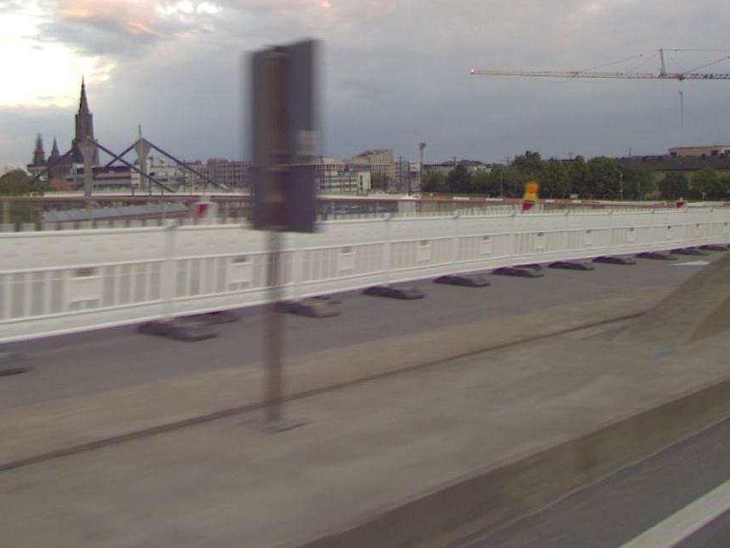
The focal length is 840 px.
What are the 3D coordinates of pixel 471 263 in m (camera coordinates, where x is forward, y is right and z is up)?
(14.35, 1.70, 0.18)

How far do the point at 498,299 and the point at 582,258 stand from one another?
8.04 meters

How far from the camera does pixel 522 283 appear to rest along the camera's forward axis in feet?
45.0

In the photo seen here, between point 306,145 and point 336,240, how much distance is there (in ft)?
21.8

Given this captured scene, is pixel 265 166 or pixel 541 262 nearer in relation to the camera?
pixel 265 166

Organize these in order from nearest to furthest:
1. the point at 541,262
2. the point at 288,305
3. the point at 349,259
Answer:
the point at 288,305 < the point at 349,259 < the point at 541,262

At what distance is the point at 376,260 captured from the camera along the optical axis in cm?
1167

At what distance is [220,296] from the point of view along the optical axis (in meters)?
9.01

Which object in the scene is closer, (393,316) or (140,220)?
(140,220)

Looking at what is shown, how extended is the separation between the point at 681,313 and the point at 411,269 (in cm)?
543

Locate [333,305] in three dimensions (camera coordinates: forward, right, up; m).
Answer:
(9.96, -0.39, -0.36)

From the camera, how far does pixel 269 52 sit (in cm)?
426

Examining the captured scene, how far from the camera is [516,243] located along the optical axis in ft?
51.6

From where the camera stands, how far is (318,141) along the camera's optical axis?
4130 mm

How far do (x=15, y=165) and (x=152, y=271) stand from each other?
58.0 meters

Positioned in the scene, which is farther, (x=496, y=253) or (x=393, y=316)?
(x=496, y=253)

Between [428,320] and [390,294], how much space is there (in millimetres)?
2121

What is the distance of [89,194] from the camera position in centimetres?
1709

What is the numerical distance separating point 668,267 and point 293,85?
1478cm

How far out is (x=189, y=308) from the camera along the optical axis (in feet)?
28.4

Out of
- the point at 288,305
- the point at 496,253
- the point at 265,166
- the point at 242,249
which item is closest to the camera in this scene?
the point at 265,166

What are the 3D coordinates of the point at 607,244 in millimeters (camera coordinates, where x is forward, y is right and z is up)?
(18943, 5034, 645)

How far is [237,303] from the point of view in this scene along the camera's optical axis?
924 centimetres
